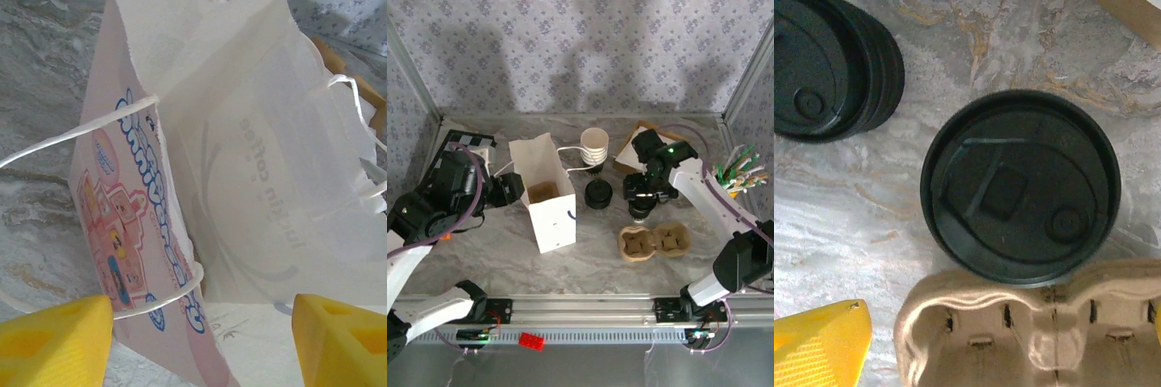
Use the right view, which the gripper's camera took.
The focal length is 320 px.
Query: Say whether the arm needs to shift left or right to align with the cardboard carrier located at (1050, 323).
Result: Right
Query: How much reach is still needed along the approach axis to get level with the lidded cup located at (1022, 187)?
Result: About 5 cm
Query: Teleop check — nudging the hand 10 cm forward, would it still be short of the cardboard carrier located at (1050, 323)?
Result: No
